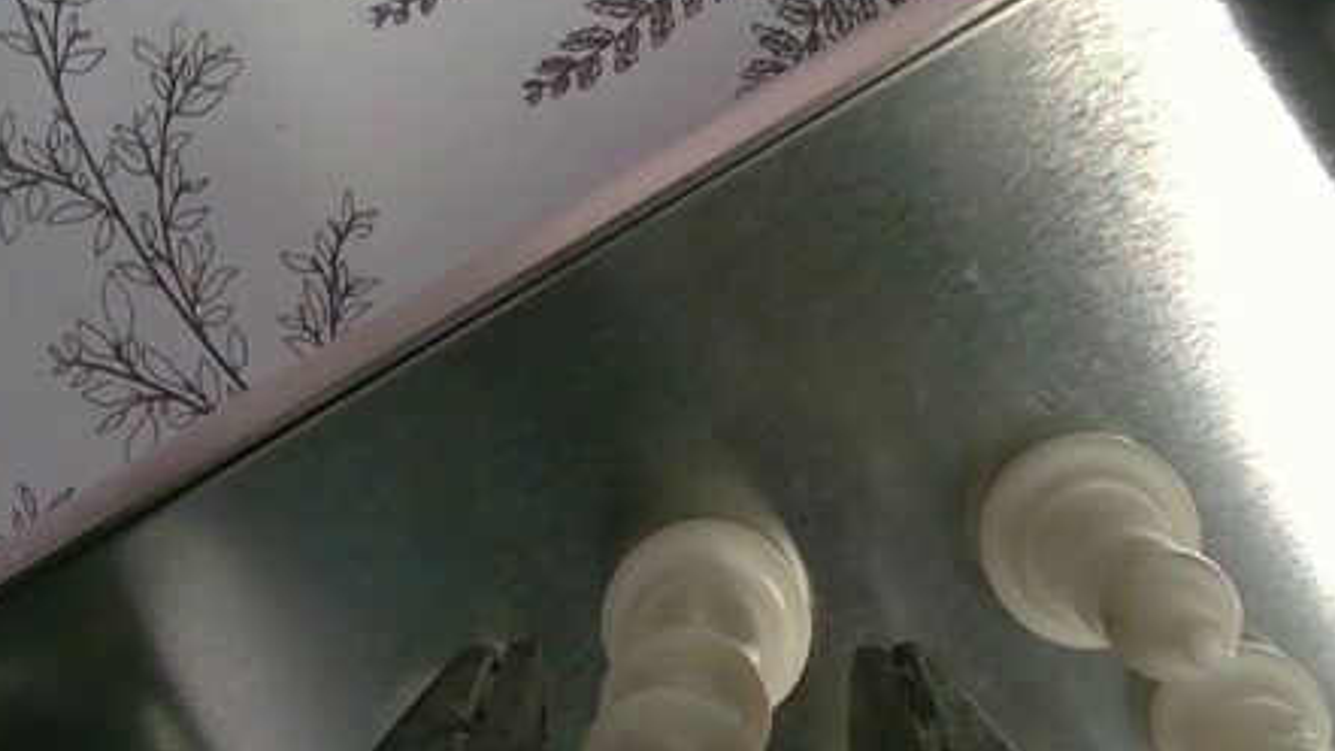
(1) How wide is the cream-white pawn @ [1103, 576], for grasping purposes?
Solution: 1.9 cm
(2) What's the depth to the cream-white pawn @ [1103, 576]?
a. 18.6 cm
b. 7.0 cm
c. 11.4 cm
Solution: c.
